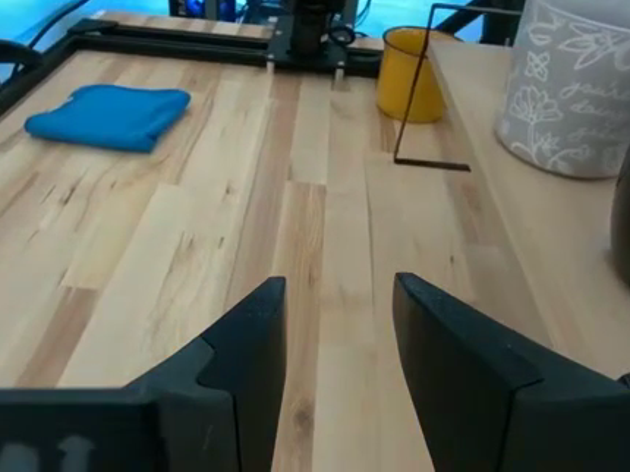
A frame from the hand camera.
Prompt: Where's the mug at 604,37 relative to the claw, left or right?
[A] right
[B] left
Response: [A] right

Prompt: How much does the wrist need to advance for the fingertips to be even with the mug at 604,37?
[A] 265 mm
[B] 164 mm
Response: [B] 164 mm

